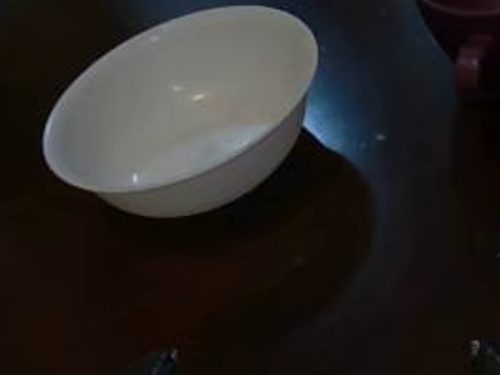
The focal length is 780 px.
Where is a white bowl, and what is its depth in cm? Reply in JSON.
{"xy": [184, 107], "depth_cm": 45.2}
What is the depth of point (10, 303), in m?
0.402
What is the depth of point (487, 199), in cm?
35.4
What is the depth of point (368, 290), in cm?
33.9
